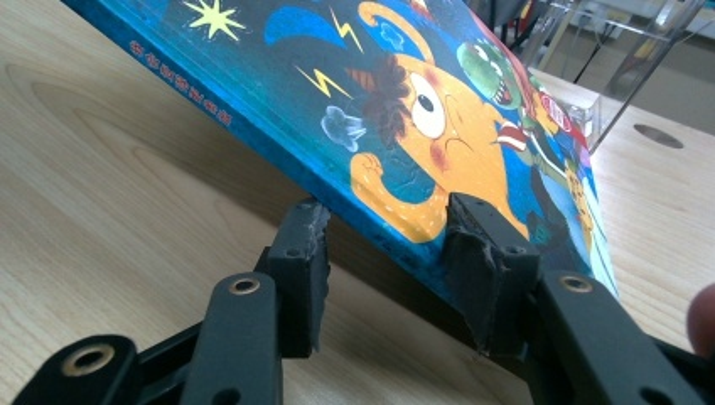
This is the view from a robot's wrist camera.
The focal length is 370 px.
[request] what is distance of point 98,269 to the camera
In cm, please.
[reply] 13.3 cm
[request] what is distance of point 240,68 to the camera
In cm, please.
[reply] 9.1 cm
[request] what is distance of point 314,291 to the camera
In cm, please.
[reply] 7.5 cm
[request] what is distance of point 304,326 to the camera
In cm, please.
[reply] 7.2 cm
